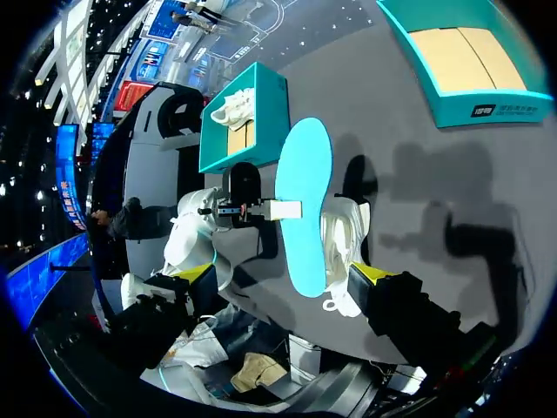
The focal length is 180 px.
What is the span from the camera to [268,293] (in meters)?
0.615

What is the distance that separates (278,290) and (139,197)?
231.0cm

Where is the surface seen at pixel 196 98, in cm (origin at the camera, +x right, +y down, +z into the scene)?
(-146.1, -172.6, 253.4)

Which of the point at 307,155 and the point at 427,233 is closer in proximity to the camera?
the point at 307,155

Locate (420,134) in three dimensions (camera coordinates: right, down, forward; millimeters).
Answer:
(295, -141, 294)

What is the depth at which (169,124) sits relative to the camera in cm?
217.7

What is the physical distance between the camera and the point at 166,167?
2.222m

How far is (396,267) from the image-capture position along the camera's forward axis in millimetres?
335

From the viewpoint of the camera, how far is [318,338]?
1.519ft

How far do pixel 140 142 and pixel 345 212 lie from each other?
8.886 feet

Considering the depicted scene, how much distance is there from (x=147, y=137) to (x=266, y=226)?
8.105 ft

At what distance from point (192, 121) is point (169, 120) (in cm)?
40.5

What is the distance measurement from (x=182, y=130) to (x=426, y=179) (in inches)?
116.80

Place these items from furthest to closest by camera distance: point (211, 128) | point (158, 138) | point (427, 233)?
point (158, 138) > point (211, 128) > point (427, 233)

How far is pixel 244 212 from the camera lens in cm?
27.5

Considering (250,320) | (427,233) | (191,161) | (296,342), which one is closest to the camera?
(427,233)

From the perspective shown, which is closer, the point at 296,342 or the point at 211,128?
the point at 211,128

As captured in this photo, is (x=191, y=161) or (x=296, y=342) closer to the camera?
(x=296, y=342)

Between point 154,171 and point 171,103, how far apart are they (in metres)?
1.100

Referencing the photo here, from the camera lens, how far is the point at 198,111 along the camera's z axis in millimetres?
2556

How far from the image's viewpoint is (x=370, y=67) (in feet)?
1.150

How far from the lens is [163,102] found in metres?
2.085

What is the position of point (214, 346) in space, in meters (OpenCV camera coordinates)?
(-0.526, 1.125, 1.025)
